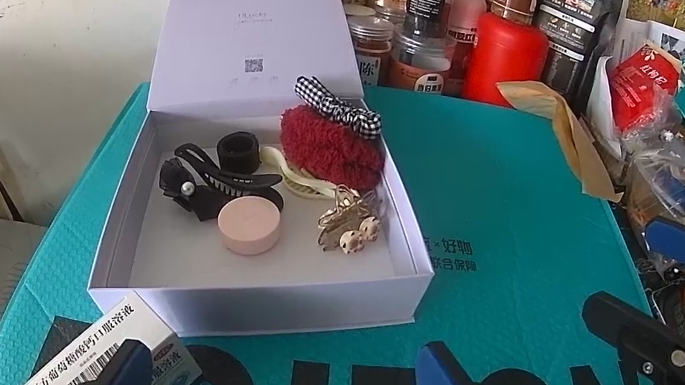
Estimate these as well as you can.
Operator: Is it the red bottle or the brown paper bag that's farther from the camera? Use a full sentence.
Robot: Between the red bottle and the brown paper bag, the greater distance from the camera belongs to the red bottle.
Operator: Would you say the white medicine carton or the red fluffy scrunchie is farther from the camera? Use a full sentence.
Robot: In terms of distance to the camera, between the white medicine carton and the red fluffy scrunchie the larger belongs to the red fluffy scrunchie.
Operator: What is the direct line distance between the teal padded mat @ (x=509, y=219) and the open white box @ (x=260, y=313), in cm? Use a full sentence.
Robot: distance from the teal padded mat to the open white box is roughly 27.1 cm
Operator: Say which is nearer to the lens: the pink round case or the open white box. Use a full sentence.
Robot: Of the open white box and the pink round case, the one nearer the lens is the open white box.
